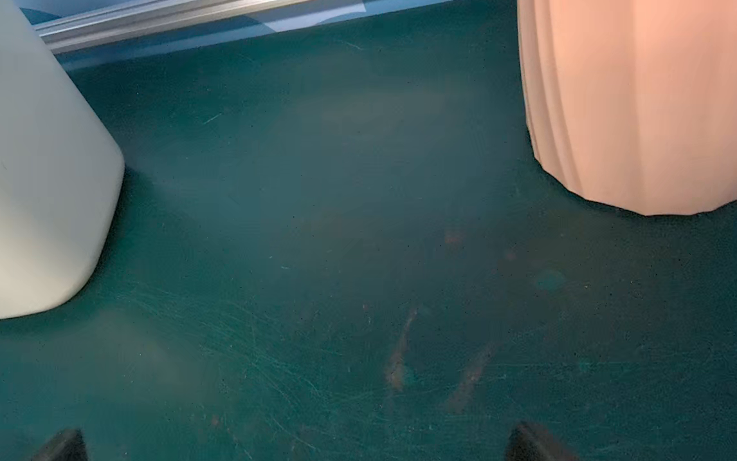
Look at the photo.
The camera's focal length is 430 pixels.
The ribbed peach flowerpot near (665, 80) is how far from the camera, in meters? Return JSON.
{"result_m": 0.239}
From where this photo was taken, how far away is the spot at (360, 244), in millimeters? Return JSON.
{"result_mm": 368}
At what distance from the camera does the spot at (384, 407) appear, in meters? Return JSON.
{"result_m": 0.304}
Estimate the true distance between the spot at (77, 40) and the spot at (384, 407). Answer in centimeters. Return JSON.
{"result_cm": 54.0}
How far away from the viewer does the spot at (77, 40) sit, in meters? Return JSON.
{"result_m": 0.485}
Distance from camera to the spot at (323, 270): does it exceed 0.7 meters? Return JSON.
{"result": false}
